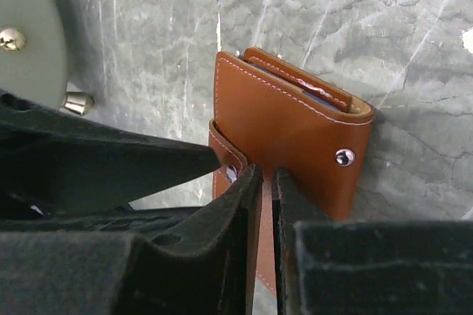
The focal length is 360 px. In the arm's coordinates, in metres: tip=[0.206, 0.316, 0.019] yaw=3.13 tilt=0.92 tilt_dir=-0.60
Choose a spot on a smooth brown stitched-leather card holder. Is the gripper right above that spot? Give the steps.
Smooth brown stitched-leather card holder: at (279, 117)
Spot straight below the gripper: (296, 159)
Error right in the image ≈ 0.003 m
Error up in the image ≈ 0.024 m
Image right, in the arm's axes = (cos(yaw), sin(yaw)) = (cos(3.13), sin(3.13)) = (-1.000, 0.012)
Image up, in the arm's axes = (-sin(yaw), cos(yaw)) = (-0.012, -1.000)
Move = error right · image right + error up · image up = 0.003 · (-1.000, 0.012) + 0.024 · (-0.012, -1.000) = (-0.003, -0.024) m
New position = tip + move = (0.206, 0.316) + (-0.003, -0.024) = (0.203, 0.292) m
Length of the move = √((-0.003)² + (-0.024)²) = 0.024 m
Lined up (within 0.02 m)? 0.024 ≥ 0.02, so no
